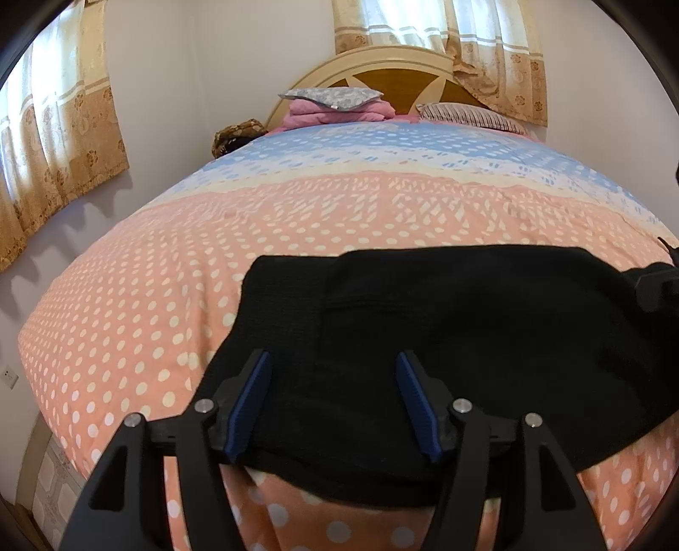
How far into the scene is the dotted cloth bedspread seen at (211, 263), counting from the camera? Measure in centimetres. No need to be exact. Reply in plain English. The estimated depth of the dotted cloth bedspread seen at (211, 263) from the camera is 22 cm.
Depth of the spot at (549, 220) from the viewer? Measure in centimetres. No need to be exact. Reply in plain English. The depth of the spot at (549, 220) is 23 cm.
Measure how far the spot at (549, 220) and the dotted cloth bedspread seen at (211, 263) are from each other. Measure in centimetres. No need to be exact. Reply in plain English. The dotted cloth bedspread seen at (211, 263) lies at a distance from the spot at (549, 220) of about 38 cm.
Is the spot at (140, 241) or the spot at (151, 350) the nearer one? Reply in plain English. Of the two, the spot at (140, 241) and the spot at (151, 350), the one nearest the camera is the spot at (151, 350).
